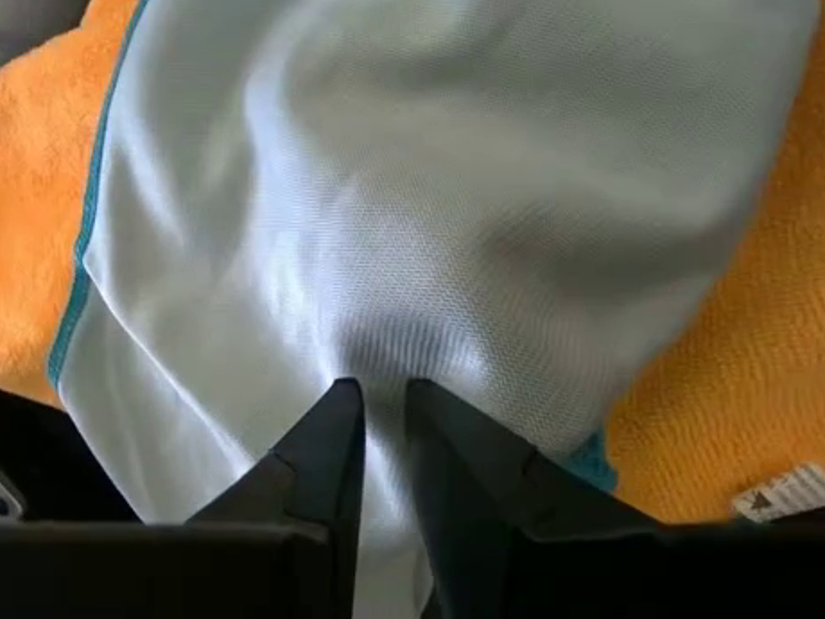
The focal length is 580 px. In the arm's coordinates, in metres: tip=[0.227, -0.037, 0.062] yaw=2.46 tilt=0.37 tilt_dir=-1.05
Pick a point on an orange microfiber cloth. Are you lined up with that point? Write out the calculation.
Orange microfiber cloth: pixel (770, 395)
Spot straight below the gripper: (445, 320)
Error right in the picture ≈ 0.082 m
Error up in the picture ≈ -0.012 m
Picture right, in the arm's axes = (cos(yaw), sin(yaw)) = (cos(2.46), sin(2.46)) = (-0.777, 0.630)
Picture up, in the arm's axes = (-sin(yaw), cos(yaw)) = (-0.630, -0.777)
Move = error right · picture right + error up · picture up = 0.082 · (-0.777, 0.630) + (-0.012) · (-0.630, -0.777) = (-0.056, 0.061) m
Goal = tip + move = (0.227, -0.037) + (-0.056, 0.061) = (0.171, 0.024) m
Distance to move = √((-0.056)² + 0.061²) = 0.083 m
Lined up (within 0.02 m)? 0.083 ≥ 0.02, so no
